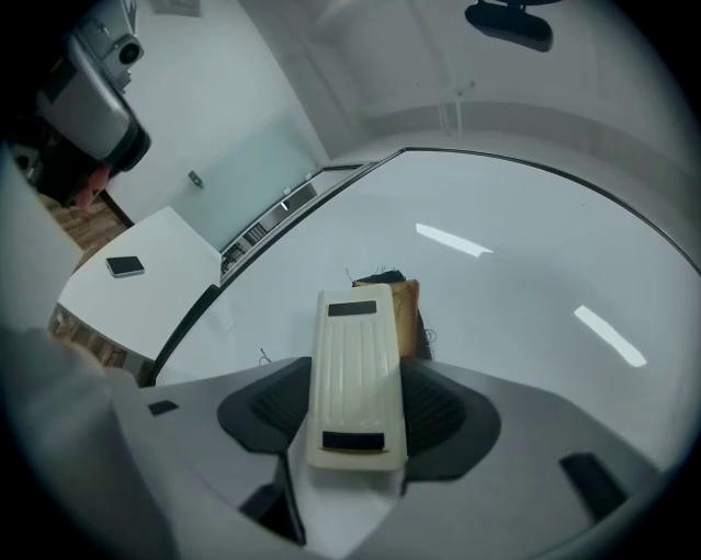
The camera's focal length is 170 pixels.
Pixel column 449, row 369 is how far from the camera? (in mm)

roughly 64 mm

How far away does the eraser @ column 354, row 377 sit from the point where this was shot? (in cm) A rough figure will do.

roughly 8 cm

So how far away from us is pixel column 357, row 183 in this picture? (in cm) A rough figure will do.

roughly 31 cm

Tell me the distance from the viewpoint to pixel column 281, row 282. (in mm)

roughly 212 mm

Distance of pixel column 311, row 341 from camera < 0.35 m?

yes

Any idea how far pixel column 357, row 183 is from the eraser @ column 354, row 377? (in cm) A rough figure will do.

roughly 34 cm

